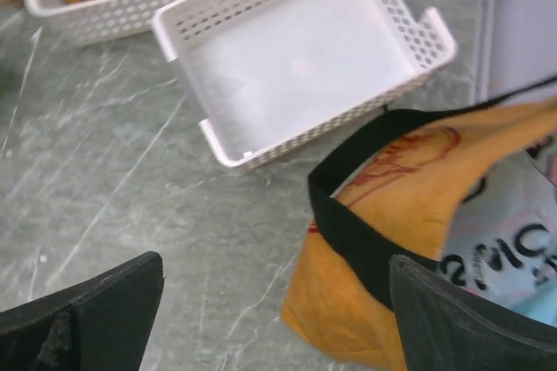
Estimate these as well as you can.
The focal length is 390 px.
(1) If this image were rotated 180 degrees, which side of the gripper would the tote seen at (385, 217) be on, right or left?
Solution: left
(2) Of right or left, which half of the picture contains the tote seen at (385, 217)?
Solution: right
